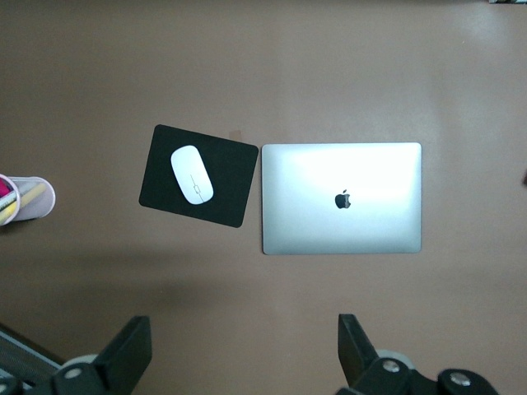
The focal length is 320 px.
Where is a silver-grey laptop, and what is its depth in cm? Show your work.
Pixel: (335, 197)
Endpoints: (263, 199), (420, 197)
Span in pixels = √((420 - 263)² + (199 - 197)²) = 157 px
Real span ≈ 30.0 cm
Distance = focal length · real span / span in pixels = 320 · 30.0 / 157 = 61.1 cm
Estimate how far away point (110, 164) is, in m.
0.620
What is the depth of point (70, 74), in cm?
61.5
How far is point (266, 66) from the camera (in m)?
0.608
